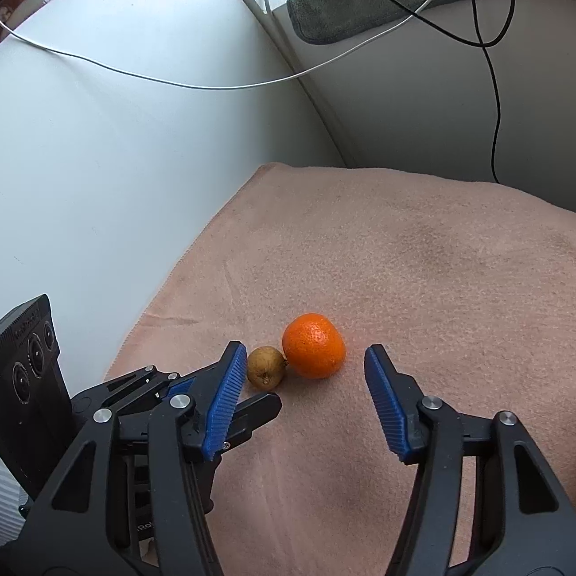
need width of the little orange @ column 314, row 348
Around 3.2 cm

